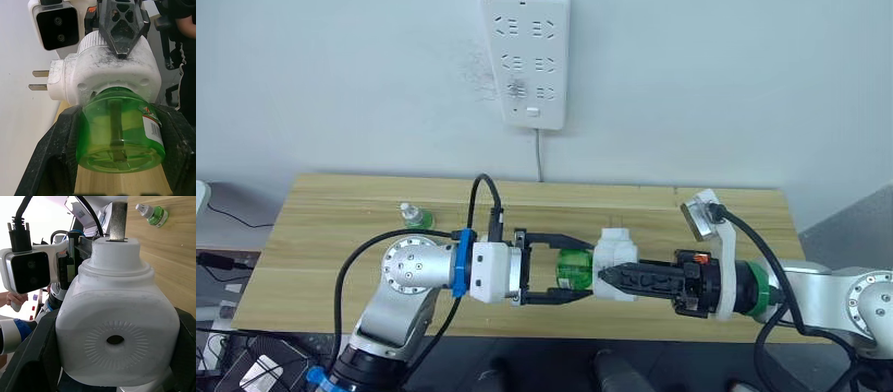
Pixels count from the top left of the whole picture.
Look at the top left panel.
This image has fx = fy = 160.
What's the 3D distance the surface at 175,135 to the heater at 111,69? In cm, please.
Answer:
~4.6 centimetres
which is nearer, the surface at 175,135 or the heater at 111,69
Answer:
the surface at 175,135
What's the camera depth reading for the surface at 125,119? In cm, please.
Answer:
~7.1 centimetres
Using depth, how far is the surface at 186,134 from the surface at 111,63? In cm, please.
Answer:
~5.1 centimetres
